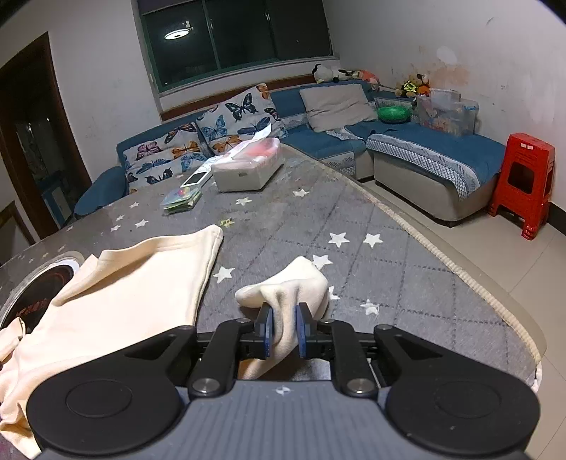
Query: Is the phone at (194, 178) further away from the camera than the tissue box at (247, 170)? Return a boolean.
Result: True
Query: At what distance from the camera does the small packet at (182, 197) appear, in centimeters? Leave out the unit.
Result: 43
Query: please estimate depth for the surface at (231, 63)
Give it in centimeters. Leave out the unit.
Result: 235
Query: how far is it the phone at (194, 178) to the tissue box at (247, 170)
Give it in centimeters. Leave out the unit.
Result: 16
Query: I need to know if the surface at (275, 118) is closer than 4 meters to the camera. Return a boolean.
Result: True
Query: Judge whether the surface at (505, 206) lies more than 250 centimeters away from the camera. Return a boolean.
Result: False
